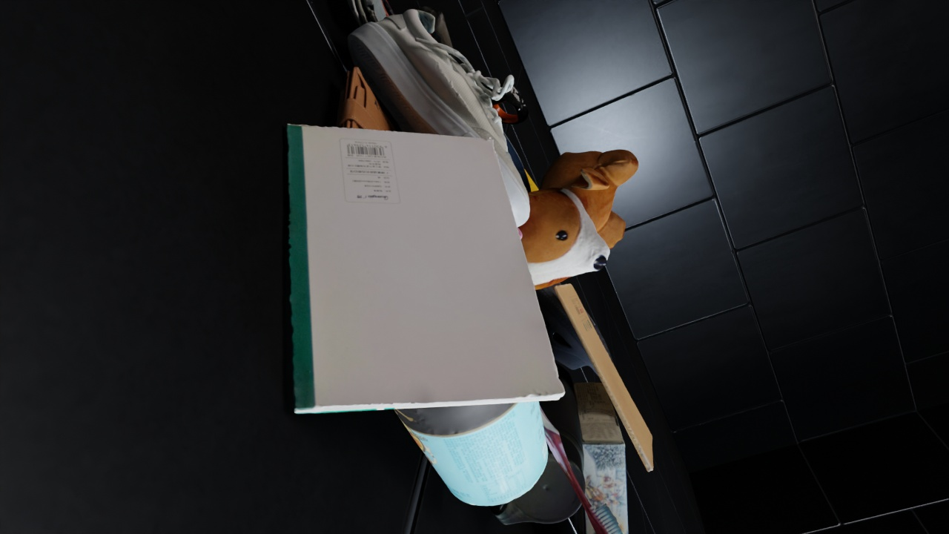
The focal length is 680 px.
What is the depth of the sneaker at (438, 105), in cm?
60.7
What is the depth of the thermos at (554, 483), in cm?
63.7
